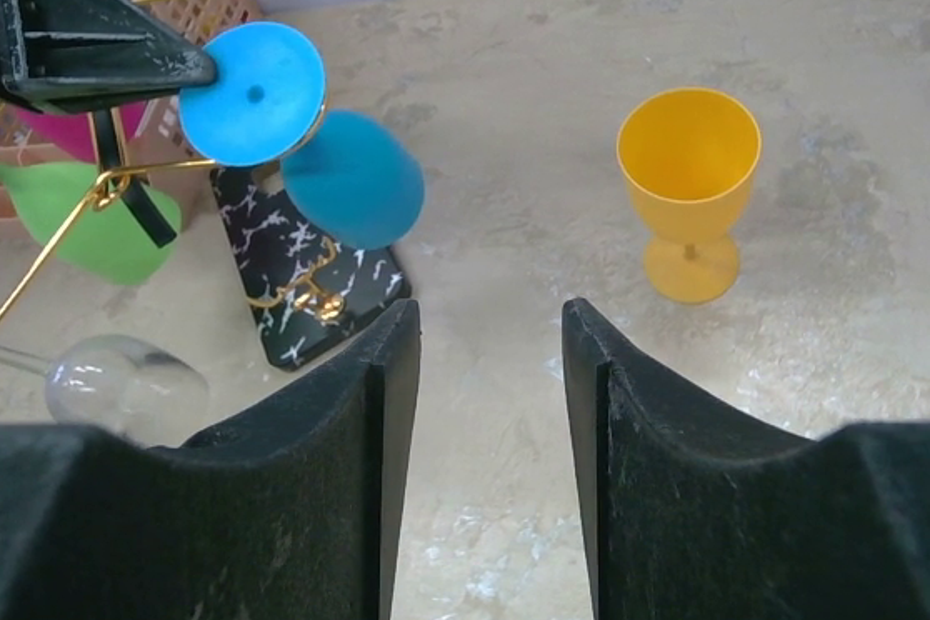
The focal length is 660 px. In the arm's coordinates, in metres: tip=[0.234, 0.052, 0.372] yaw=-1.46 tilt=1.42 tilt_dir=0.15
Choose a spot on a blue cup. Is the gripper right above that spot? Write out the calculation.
Blue cup: at (352, 180)
Going straight down, the gripper lands at: (633, 511)
Offset right in the image ≈ -0.127 m
Offset up in the image ≈ 0.160 m
Image right, in the arm's axes = (cos(yaw), sin(yaw)) = (cos(-1.46), sin(-1.46)) = (0.111, -0.994)
Image up, in the arm's axes = (-sin(yaw), cos(yaw)) = (0.994, 0.111)
Move = offset right × image right + offset up × image up = -0.127 × (0.111, -0.994) + 0.160 × (0.994, 0.111) = (0.145, 0.144) m
Target = tip + move = (0.234, 0.052) + (0.145, 0.144) = (0.379, 0.196) m
Distance to move = √(0.145² + 0.144²) = 0.204 m
Lined up (within 0.02 m)? 0.204 ≥ 0.02, so no
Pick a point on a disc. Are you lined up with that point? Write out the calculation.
Disc: at (262, 105)
Going straight down, the gripper lands at: (633, 511)
Offset right in the image ≈ -0.137 m
Offset up in the image ≈ 0.155 m
Image right, in the arm's axes = (cos(yaw), sin(yaw)) = (cos(-1.46), sin(-1.46)) = (0.111, -0.994)
Image up, in the arm's axes = (-sin(yaw), cos(yaw)) = (0.994, 0.111)
Move = offset right × image right + offset up × image up = -0.137 × (0.111, -0.994) + 0.155 × (0.994, 0.111) = (0.139, 0.153) m
Target = tip + move = (0.234, 0.052) + (0.139, 0.153) = (0.373, 0.205) m
Distance to move = √(0.139² + 0.153²) = 0.207 m
Lined up (within 0.02 m)? 0.207 ≥ 0.02, so no
